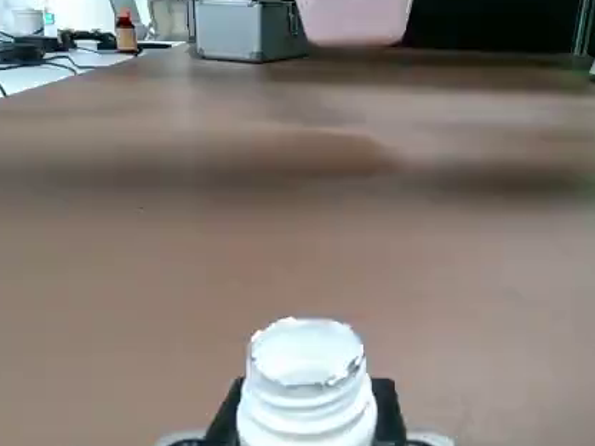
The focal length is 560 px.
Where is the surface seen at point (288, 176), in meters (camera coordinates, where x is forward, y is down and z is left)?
(0.432, -0.036, 0.006)

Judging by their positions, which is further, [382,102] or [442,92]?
[442,92]

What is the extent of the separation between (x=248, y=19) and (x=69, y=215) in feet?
2.869

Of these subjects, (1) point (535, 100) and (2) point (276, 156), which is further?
(1) point (535, 100)

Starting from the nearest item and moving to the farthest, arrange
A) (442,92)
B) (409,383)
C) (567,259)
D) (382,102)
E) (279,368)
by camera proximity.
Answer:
(279,368), (409,383), (567,259), (382,102), (442,92)

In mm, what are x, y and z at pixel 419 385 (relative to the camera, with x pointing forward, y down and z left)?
(198, 59, -45)

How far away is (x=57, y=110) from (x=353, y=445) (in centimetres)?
63.6

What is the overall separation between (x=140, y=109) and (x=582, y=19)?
4.775 ft

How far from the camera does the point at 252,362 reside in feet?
0.406

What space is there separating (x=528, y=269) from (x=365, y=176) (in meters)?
0.175

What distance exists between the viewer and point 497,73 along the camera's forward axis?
41.93 inches

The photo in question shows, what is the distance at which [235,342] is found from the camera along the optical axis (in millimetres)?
226

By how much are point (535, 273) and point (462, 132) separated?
0.335 metres

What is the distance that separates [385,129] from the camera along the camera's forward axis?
586mm

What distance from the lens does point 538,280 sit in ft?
0.890

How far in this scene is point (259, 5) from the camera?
1112mm

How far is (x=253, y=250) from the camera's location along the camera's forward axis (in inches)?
12.04

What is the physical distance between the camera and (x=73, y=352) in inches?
8.68

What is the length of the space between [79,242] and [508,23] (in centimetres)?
163.1

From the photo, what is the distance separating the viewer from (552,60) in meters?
1.349

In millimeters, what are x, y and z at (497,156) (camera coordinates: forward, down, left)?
(491, -61, -182)

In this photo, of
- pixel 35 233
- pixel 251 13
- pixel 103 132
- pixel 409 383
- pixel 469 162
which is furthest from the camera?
pixel 251 13
